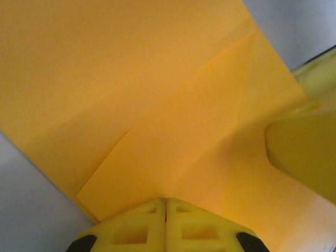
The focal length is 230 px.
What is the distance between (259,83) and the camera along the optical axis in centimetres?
11.6

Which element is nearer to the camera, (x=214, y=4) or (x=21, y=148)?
(x=21, y=148)

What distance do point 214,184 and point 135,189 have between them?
0.04 meters

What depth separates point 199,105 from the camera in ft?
0.32

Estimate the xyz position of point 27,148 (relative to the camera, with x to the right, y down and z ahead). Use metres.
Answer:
(-0.041, 0.007, 0.064)

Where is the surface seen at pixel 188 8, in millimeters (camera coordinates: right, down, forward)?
(8, -45, 86)

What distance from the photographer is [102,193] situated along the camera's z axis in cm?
7.9

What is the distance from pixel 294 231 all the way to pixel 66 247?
164 mm

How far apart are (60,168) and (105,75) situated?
3.3cm

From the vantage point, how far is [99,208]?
0.260ft

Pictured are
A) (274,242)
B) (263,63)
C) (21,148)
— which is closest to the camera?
(21,148)

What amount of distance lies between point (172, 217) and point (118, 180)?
0.93 inches

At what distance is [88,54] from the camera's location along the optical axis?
6.9 centimetres

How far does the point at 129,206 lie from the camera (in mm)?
86

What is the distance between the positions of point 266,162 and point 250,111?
0.04m

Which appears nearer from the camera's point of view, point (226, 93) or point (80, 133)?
point (80, 133)

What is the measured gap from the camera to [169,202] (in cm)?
8.4

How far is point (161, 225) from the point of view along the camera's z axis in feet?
0.23

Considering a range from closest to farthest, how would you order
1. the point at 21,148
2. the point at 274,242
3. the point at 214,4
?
the point at 21,148 < the point at 214,4 < the point at 274,242

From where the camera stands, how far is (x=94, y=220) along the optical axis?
0.08 meters

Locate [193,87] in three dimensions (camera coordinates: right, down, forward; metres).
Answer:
(0.011, -0.016, 0.094)

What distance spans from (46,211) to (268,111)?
11.2 cm

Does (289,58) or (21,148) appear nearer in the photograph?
(21,148)
